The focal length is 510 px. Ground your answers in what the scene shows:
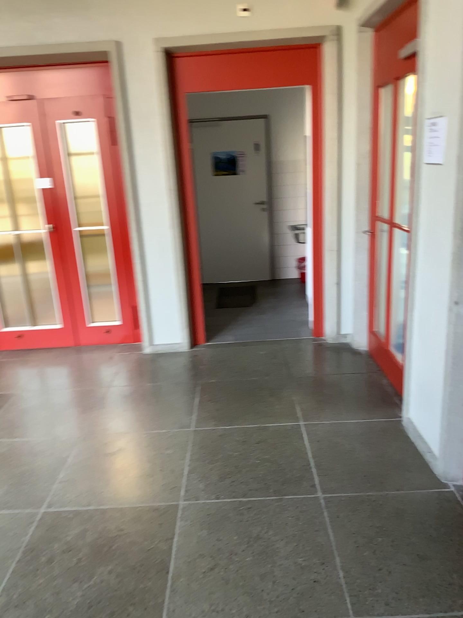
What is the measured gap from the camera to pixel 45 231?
173 inches

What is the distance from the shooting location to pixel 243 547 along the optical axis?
2154 millimetres

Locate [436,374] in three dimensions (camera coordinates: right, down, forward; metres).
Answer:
(0.98, 0.34, 2.44)

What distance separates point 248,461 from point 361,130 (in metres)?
2.34

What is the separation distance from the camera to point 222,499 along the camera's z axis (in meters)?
2.47

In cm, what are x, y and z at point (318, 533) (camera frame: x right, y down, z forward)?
(38, 100, 221)

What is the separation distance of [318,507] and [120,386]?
192 centimetres

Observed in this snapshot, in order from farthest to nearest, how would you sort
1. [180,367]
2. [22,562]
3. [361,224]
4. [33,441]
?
[180,367] > [361,224] > [33,441] > [22,562]

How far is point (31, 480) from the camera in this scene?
8.92 ft

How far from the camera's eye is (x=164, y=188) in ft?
13.4

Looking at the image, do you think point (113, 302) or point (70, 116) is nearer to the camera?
point (70, 116)

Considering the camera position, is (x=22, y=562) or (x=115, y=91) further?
(x=115, y=91)

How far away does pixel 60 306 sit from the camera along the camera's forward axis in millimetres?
4586

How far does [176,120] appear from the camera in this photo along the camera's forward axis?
4.11 metres

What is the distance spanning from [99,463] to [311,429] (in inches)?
48.6

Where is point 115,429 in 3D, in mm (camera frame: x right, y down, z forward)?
(-714, 792, 3193)

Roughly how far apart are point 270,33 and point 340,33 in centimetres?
51

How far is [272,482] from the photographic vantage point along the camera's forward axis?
2580 mm

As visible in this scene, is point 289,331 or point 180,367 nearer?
point 180,367

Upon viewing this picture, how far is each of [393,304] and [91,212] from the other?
8.56 ft

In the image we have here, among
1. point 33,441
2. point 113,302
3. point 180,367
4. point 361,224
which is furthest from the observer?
point 113,302

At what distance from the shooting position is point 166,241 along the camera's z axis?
13.8 ft

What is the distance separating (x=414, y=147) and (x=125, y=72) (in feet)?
7.66
